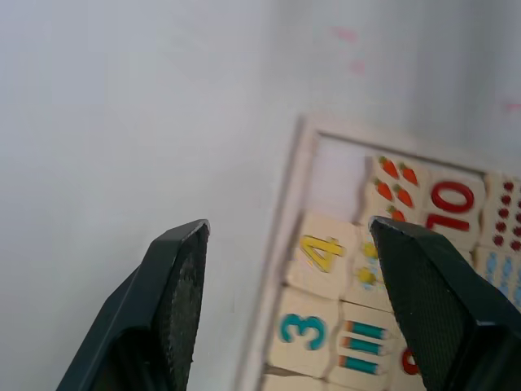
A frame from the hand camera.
The true width of the tile at (306, 319) is 3 cm.
The camera is separated from the tile at (306, 319) by 15 cm.
Looking through the camera, the puzzle board at (324, 331) is about 15 cm away.
A straight line from the tile at (306, 319) to the puzzle board at (324, 331) would be 1 cm long.
